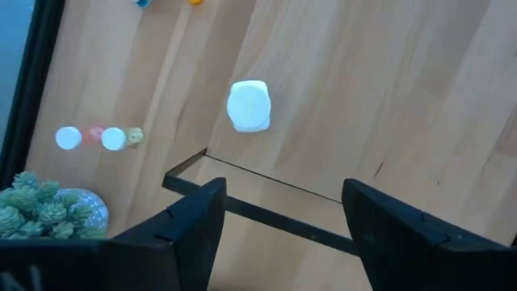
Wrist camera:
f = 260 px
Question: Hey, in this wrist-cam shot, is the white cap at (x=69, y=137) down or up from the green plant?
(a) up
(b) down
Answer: (a) up

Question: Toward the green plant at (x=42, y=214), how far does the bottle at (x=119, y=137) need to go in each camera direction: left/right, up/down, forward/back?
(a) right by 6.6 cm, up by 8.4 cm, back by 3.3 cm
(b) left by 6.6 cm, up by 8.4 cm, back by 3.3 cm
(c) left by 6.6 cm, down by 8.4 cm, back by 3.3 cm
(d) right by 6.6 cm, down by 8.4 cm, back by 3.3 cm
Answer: (c) left by 6.6 cm, down by 8.4 cm, back by 3.3 cm

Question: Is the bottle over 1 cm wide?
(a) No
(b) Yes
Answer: (b) Yes

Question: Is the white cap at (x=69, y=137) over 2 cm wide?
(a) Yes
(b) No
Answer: (a) Yes

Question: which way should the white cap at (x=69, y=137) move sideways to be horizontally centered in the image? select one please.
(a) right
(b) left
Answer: (a) right

